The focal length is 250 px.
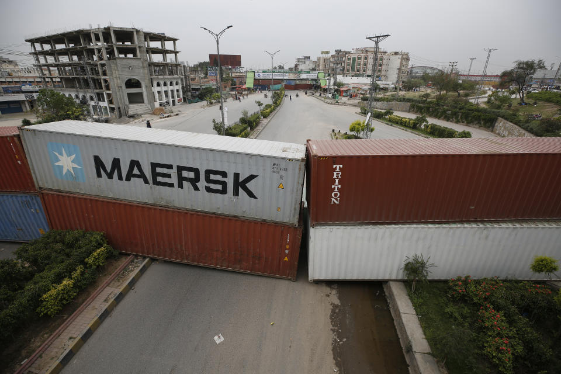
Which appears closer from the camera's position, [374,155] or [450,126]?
[374,155]

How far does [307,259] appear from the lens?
31.4 feet

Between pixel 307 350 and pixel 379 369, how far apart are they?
1782 mm

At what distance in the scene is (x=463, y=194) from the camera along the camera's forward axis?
285 inches

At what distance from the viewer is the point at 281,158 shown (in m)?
7.18

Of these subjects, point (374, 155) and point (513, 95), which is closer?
point (374, 155)

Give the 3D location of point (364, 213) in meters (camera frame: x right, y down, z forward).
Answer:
(2.46, 0.76, 7.43)

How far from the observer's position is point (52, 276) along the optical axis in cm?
725

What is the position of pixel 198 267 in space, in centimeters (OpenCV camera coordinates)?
(-299, 293, 929)

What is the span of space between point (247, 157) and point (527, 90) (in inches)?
2990

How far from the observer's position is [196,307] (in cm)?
768

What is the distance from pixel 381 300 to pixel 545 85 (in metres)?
109

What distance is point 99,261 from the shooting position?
8375mm

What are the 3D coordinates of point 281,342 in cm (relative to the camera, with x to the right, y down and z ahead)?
(4, 413, 676)

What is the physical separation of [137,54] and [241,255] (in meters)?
49.2

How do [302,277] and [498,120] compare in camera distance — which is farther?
[498,120]

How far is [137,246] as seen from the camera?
915 centimetres

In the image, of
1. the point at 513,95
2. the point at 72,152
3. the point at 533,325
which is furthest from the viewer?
the point at 513,95

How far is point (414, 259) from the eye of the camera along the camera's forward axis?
7.85 metres

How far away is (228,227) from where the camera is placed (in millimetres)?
8156

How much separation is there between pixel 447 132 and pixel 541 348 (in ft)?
88.8

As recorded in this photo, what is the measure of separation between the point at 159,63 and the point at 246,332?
55.4m

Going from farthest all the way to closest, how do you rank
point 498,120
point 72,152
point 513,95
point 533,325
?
1. point 513,95
2. point 498,120
3. point 72,152
4. point 533,325
